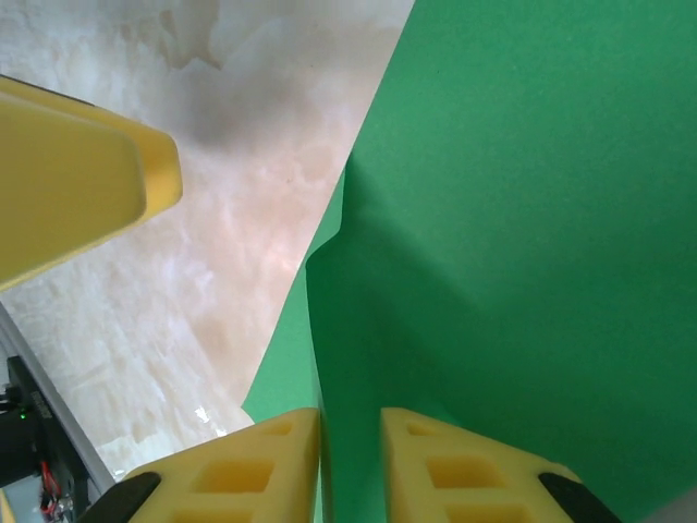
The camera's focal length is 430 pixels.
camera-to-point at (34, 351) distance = 39 centimetres
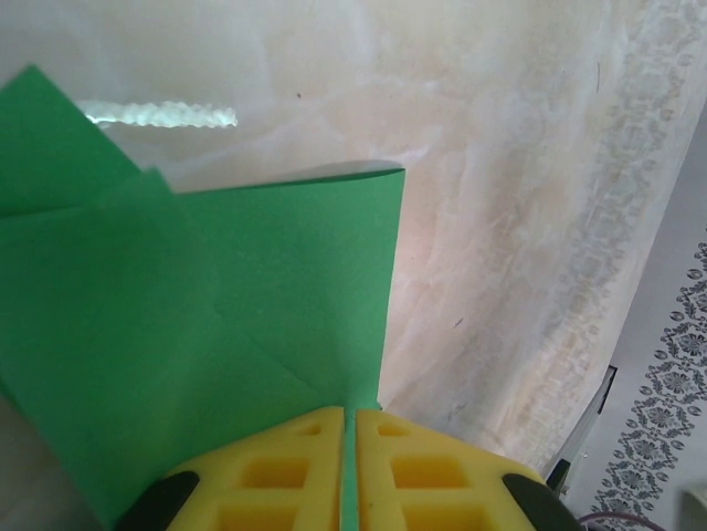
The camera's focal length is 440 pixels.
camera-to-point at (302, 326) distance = 8 centimetres
